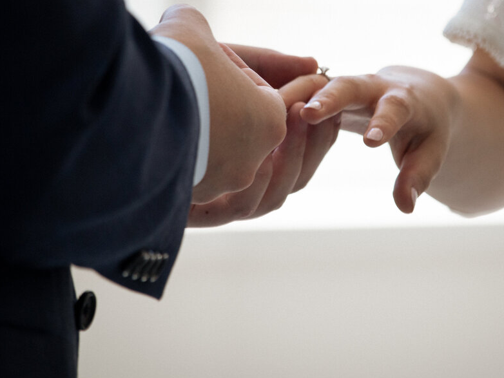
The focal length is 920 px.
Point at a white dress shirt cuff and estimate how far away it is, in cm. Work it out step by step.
Location: (200, 96)
Edges: (178, 41), (204, 174)
Span in the image = √((204 − 178)² + (174 − 41)²) = 136 px
Physical span ≈ 7.1 cm
Depth = focal length × physical span / span in the image = 920 × 7.1 / 136 = 48.0 cm
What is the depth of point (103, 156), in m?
0.421
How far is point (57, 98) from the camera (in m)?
0.400
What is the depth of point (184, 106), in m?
0.453
